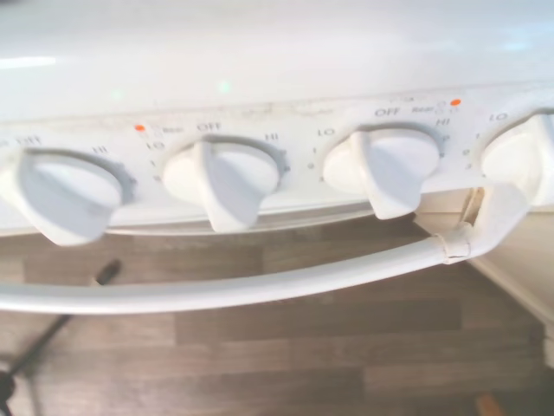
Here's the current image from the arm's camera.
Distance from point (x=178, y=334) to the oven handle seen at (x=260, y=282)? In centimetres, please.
Roughly 84.7 cm
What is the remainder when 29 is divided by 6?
The remainder is 5.
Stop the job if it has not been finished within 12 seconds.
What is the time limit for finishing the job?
12 seconds
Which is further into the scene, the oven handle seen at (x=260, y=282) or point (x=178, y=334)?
Point (x=178, y=334)
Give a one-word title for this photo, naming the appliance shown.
Stove
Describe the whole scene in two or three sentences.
The front of a white stove is seen from above, with a row of white control knobs and two glowing orange-red lights. A curved white oven handle runs below the knobs. Under it is a brown plank-patterned floor, with a dark rod-like object at the lower left.
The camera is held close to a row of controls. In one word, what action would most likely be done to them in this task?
Turning
